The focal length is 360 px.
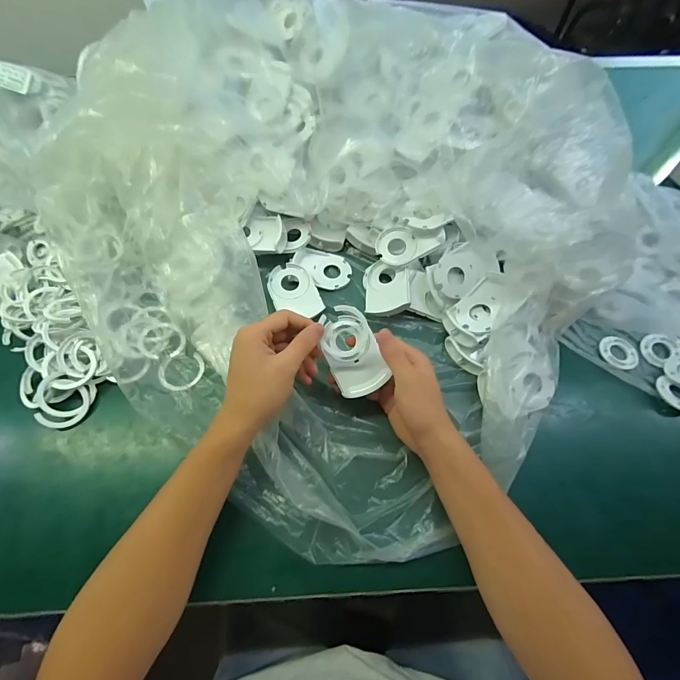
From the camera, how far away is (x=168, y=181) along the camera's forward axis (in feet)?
1.402

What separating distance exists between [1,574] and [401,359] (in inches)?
16.37

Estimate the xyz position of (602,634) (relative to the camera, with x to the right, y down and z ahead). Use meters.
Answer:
(0.194, 0.217, 0.263)

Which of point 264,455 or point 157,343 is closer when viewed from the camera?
point 264,455

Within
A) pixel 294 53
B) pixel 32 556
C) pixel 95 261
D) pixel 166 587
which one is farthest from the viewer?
pixel 294 53

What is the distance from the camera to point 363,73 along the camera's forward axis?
52.5 cm

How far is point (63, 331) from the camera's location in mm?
404

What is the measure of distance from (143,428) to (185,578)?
162mm

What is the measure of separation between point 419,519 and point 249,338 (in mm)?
234

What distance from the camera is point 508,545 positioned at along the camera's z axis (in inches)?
11.21

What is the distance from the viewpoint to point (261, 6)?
56.9 centimetres

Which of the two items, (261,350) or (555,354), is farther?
(555,354)

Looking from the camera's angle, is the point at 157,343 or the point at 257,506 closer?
the point at 257,506

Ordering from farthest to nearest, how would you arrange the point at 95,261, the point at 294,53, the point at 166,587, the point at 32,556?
the point at 294,53, the point at 95,261, the point at 32,556, the point at 166,587

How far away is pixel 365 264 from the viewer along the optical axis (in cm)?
50.0

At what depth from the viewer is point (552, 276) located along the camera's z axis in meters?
0.422

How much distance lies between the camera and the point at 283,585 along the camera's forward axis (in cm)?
31.9

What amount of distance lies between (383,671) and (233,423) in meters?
0.344

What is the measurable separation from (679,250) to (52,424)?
0.790 m

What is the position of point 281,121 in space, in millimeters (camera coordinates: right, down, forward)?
(-80, -301, 490)

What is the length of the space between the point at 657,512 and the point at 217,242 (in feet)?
1.798

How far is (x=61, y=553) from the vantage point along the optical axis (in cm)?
32.7

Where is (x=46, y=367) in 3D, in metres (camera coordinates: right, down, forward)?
(-0.322, 0.031, 0.391)
